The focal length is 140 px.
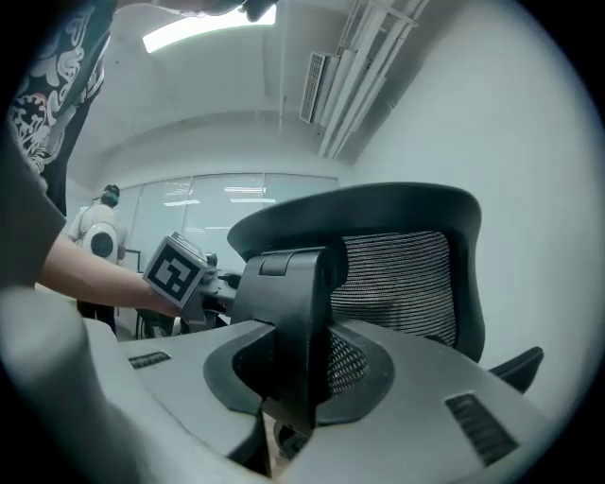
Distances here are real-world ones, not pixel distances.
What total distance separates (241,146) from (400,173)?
7.145ft

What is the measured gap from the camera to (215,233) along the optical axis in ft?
5.344

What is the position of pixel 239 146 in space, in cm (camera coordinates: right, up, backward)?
(-97.3, 146.5, -188.0)

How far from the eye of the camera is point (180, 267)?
0.433 ft

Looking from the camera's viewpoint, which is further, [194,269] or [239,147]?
[239,147]

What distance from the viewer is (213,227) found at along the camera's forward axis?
1.635 metres

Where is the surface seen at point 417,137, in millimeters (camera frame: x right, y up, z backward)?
(1007, 901, -884)

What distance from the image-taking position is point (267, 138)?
1975 mm

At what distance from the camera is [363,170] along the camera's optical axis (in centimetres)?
182.4

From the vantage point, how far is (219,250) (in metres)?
1.603

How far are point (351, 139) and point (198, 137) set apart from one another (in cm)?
262.8

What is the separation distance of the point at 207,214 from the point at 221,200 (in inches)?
10.03

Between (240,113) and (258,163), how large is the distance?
976 millimetres

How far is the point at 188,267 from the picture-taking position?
5.36 inches

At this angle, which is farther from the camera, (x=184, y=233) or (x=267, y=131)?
(x=267, y=131)

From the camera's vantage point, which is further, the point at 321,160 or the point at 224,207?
the point at 321,160

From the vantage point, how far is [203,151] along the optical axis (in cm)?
177.4
